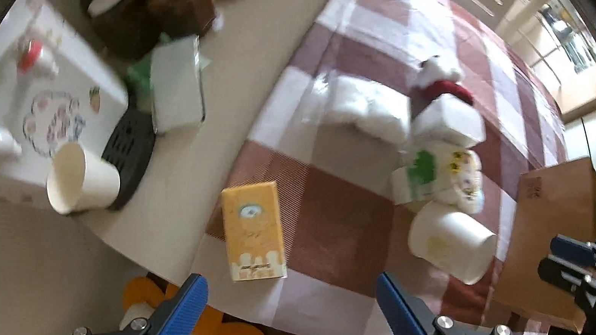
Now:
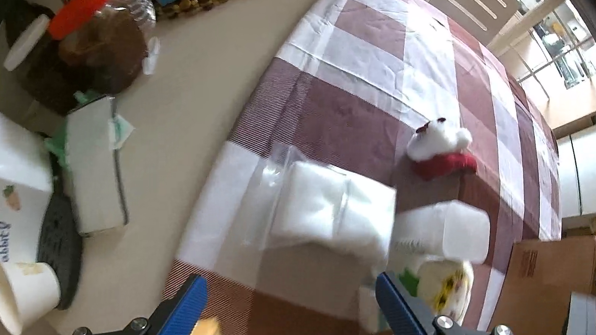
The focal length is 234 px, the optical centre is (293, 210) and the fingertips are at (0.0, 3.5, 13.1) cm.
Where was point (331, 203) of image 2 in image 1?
[364, 96]
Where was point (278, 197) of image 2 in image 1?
[326, 97]
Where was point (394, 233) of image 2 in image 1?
[412, 129]
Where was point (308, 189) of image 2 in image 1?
[348, 89]
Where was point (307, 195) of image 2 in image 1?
[347, 92]
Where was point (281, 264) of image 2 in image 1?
[331, 146]
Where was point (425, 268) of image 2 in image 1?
[436, 146]
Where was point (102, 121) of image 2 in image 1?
[188, 51]
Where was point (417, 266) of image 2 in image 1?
[431, 146]
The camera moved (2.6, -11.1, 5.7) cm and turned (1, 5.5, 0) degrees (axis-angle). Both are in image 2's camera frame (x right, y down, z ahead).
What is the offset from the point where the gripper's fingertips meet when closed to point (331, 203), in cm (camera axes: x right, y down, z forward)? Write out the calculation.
Same point in image 1: (364, 96)
Lens distortion: too large to triangulate
Estimated depth ≈ 17.1 cm
Right of the camera = (x - centre x) × depth / focal length = (331 - 293) × 17.1 / 234 = 2.8 cm
Down from the camera = (y - centre y) × depth / focal length = (203 - 210) × 17.1 / 234 = -0.5 cm
Offset = (right, down, depth) - fingertips = (2.8, -0.5, 17.1) - (0.0, 3.5, 13.1) = (2.8, -4.0, 4.0) cm
If I closed now, would that point be between the fingertips? no
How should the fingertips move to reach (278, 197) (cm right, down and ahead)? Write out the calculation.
Same point in image 1: (326, 97)
Lens distortion: too large to triangulate
Estimated depth ≈ 18.5 cm
Right of the camera = (x - centre x) × depth / focal length = (278 - 293) × 18.5 / 234 = -1.2 cm
Down from the camera = (y - centre y) × depth / focal length = (197 - 210) × 18.5 / 234 = -1.0 cm
Offset = (right, down, depth) - fingertips = (-1.2, -1.0, 18.5) - (0.0, 3.5, 13.1) = (-1.2, -4.5, 5.4) cm
If I closed now, would that point be between the fingertips? no
